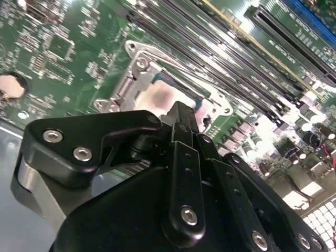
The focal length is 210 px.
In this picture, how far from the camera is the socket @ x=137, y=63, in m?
0.158 meters
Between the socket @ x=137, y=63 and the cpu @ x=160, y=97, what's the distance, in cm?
3.2 centimeters
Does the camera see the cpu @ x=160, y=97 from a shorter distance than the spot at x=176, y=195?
no
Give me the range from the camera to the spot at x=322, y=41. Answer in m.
0.155 meters
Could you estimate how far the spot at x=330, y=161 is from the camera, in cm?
19.3 centimeters
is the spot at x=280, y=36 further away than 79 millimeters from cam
yes
